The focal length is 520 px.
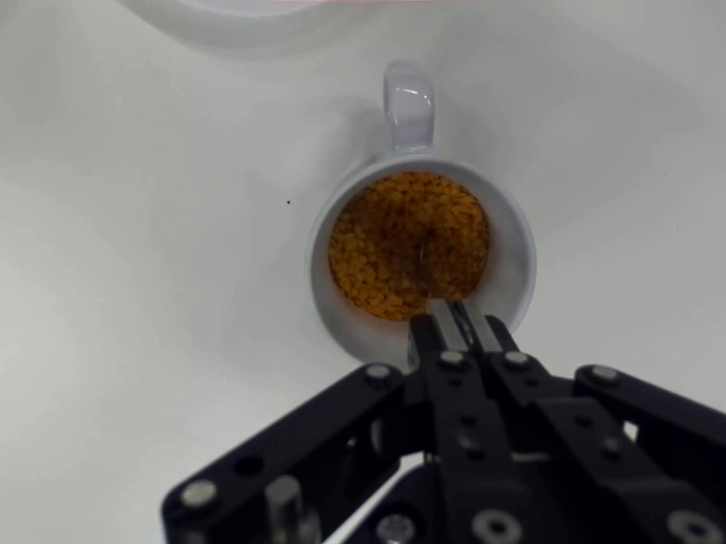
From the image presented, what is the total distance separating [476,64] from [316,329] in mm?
172

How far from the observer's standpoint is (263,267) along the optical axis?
0.30 m

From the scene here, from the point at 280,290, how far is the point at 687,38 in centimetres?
25.3

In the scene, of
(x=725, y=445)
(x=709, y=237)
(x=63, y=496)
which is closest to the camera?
(x=725, y=445)

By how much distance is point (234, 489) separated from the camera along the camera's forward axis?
8.4cm

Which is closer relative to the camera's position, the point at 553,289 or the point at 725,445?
the point at 725,445

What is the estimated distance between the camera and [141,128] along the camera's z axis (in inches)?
11.01

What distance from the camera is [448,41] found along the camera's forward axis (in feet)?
0.88

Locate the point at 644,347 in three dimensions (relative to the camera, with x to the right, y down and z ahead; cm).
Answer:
(16.8, 4.5, 31.3)

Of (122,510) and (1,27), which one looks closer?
(1,27)

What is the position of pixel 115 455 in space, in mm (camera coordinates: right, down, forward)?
(-161, 120, 334)

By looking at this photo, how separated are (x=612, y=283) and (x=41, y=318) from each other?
33.8 cm

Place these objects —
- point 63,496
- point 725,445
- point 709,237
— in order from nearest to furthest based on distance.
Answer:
1. point 725,445
2. point 709,237
3. point 63,496

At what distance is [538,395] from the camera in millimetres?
112

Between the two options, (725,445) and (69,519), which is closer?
(725,445)

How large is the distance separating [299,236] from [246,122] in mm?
69

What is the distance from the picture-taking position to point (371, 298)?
0.23 meters

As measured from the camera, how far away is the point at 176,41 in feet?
0.88

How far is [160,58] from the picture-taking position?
0.887ft

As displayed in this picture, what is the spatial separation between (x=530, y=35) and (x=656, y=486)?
24.8 cm

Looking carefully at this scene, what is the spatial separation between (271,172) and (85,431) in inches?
8.16

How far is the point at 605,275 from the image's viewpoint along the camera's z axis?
0.30 metres

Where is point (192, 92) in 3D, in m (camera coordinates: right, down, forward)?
(-0.091, -0.096, 0.275)
